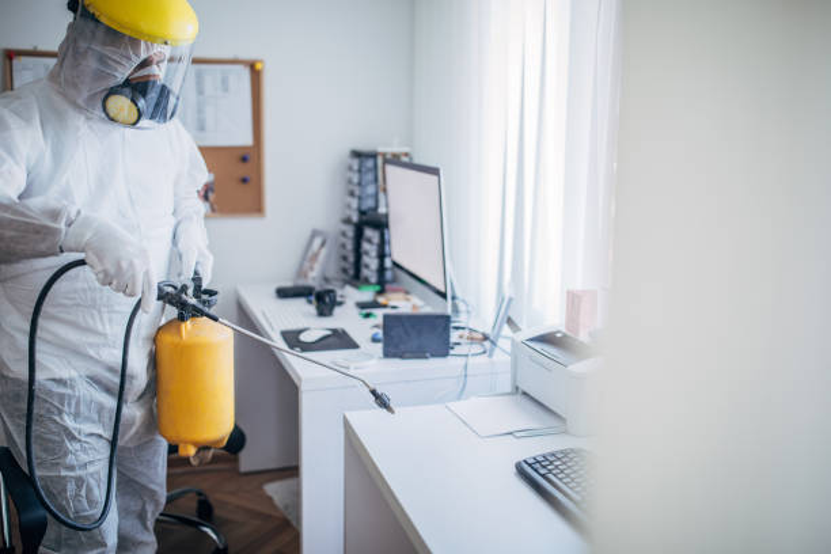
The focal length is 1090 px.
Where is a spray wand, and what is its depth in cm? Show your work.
Location: (200, 307)
Endpoints: (159, 285), (390, 402)
Span in the image = √((390 - 159)² + (402 - 285)²) = 259 px
True span ≈ 52.3 cm
Depth = focal length × true span / span in the image = 1090 × 52.3 / 259 = 220.1 cm
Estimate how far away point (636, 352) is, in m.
1.36
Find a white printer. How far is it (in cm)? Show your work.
Location: (556, 374)
Endpoints: (526, 331), (591, 429)
Span in the image = √((591 - 526)² + (429 - 331)²) = 118 px
True span ≈ 23.9 cm
Depth = focal length × true span / span in the image = 1090 × 23.9 / 118 = 220.8 cm
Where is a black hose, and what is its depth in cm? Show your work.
Location: (31, 406)
Endpoints: (69, 262), (75, 528)
Span in the image = √((75 - 69)² + (528 - 262)²) = 266 px
True span ≈ 53.5 cm
Depth = focal length × true span / span in the image = 1090 × 53.5 / 266 = 219.2 cm
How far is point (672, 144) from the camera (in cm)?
133.4
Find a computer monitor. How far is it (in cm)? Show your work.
Location: (418, 230)
Endpoints: (406, 162), (432, 306)
Span in the image = √((432 - 406)² + (306 - 162)²) = 146 px
True span ≈ 38.1 cm
Depth = focal length × true span / span in the image = 1090 × 38.1 / 146 = 284.4 cm
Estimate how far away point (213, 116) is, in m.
3.31
